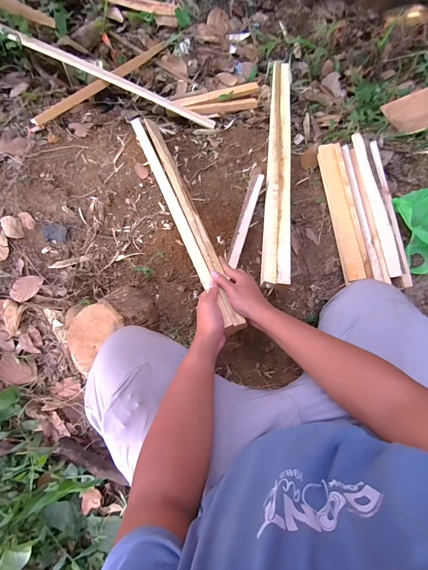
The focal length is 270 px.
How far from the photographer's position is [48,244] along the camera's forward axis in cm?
81.3

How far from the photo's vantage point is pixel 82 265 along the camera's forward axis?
808 mm

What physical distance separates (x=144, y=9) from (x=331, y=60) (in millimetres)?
828

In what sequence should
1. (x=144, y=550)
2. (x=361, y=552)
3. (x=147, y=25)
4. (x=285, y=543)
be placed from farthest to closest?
(x=147, y=25), (x=144, y=550), (x=285, y=543), (x=361, y=552)

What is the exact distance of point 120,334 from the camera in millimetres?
500

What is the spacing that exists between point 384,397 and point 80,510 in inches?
36.80

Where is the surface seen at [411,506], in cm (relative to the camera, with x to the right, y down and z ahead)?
(16.0, 18.0, 21.9)

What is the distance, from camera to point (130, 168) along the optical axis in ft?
2.659

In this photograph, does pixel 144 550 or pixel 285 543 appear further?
pixel 144 550

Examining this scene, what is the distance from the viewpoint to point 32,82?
937 mm

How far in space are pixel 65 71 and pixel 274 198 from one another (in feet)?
3.193

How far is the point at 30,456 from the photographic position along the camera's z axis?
2.509 feet

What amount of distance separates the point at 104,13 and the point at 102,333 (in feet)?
4.533

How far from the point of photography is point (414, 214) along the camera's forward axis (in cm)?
65.8

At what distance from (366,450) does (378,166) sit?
68.2 centimetres

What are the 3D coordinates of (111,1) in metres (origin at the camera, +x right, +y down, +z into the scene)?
(-0.442, -1.220, 1.158)

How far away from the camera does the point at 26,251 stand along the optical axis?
0.808 meters

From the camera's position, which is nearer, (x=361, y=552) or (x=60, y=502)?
(x=361, y=552)

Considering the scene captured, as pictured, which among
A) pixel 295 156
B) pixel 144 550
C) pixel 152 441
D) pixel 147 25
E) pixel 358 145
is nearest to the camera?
pixel 144 550

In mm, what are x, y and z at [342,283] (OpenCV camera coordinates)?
(337, -3, 707)

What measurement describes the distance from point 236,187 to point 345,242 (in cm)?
33.1

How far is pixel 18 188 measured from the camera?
0.816 meters

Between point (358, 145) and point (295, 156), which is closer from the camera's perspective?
point (358, 145)
